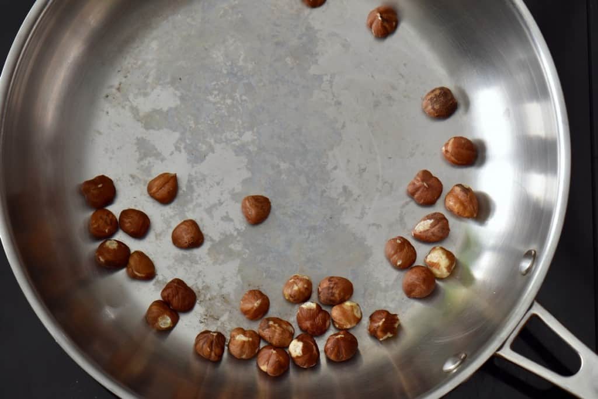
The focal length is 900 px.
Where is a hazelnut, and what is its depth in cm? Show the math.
Position in the image: (425, 188)
Endpoints: (415, 175), (435, 202)
Apparent span = sqrt((435 - 415)**2 + (202 - 175)**2) = 34 px
True span ~ 1.5 cm
Distance = focal length * true span / apparent span = 900 * 1.5 / 34 = 39.7 cm
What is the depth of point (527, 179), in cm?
39.0
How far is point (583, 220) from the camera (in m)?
0.388
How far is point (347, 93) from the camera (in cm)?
40.4
